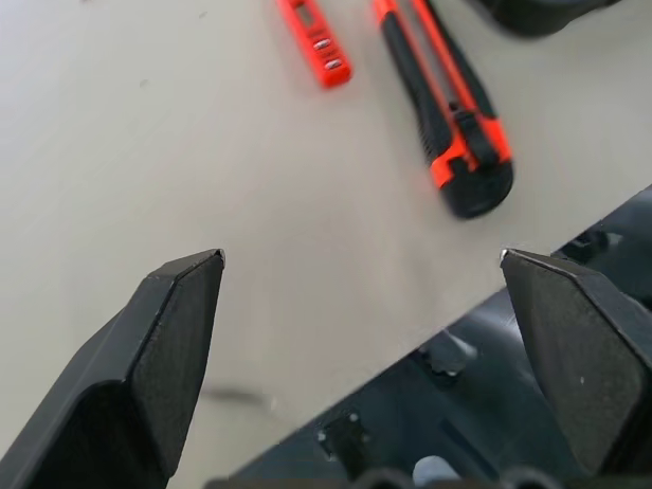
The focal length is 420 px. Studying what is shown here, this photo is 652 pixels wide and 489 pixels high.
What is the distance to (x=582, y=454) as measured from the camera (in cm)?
7.0

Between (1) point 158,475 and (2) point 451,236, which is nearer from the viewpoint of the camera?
(1) point 158,475

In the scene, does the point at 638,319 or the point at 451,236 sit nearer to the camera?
the point at 638,319

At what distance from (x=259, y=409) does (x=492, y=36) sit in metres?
0.233

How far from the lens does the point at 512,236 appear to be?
21.3 cm

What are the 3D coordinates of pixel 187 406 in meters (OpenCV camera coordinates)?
(-0.026, 0.031, 0.078)

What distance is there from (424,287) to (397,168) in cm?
6.2

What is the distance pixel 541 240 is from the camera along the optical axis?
215 millimetres

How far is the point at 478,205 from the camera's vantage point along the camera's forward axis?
0.646 feet

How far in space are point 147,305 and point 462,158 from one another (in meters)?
0.168

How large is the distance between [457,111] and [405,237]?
6.7 centimetres

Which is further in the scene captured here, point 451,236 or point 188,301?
point 451,236

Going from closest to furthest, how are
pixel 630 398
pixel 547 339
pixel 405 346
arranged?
pixel 630 398
pixel 547 339
pixel 405 346

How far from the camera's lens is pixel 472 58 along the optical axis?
230 millimetres

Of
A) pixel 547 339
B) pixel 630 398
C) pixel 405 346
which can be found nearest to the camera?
pixel 630 398

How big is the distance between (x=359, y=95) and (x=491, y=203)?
0.290 ft

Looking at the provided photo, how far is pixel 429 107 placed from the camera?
0.204 m

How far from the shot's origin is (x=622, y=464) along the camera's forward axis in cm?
6.2

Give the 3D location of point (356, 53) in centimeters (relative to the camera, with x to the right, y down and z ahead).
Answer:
(1.6, -10.4, 22.5)

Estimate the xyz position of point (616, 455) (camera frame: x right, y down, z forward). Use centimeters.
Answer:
(4.5, 3.3, 6.3)

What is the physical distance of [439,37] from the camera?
0.697 ft

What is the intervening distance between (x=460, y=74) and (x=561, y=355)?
16.9cm

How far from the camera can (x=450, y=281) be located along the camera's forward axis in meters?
0.205
